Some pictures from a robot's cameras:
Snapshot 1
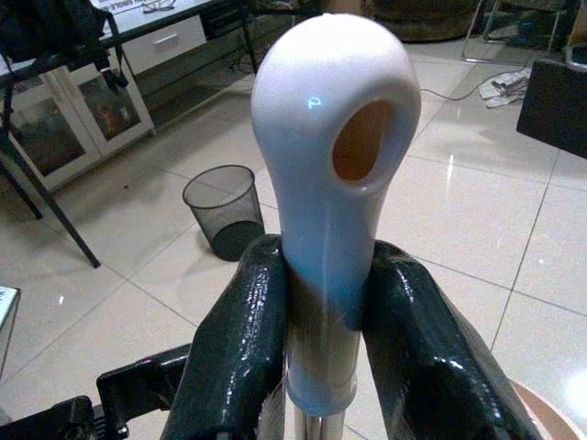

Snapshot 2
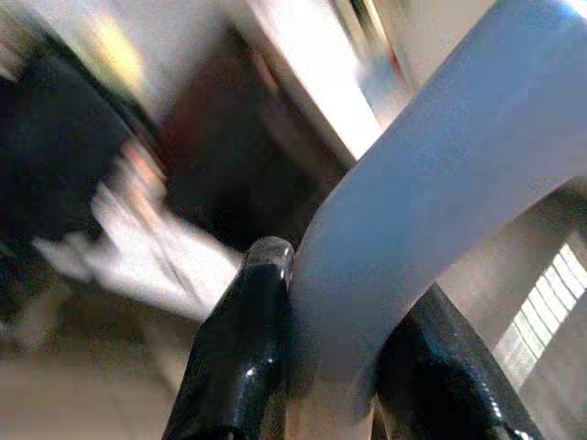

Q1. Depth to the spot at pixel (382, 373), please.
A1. 68 millimeters

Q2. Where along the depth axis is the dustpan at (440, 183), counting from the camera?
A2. 57 millimeters

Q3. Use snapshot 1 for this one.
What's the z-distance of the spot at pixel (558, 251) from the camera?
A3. 1021 millimeters

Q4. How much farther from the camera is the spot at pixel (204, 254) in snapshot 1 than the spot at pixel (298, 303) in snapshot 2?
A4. 1216 millimeters

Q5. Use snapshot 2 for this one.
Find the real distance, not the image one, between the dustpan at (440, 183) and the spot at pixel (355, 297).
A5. 22 millimeters

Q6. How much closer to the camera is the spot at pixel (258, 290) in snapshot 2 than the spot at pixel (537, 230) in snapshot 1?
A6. 1018 millimeters

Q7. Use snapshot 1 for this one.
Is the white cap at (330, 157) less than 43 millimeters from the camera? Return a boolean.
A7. false

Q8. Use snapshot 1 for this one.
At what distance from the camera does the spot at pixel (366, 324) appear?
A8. 86 millimeters

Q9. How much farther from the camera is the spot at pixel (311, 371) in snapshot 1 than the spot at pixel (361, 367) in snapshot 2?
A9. 29 millimeters

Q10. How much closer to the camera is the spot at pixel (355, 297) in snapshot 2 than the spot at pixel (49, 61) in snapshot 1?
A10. 963 millimeters

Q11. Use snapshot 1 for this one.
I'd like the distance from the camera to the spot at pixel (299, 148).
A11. 61 millimeters

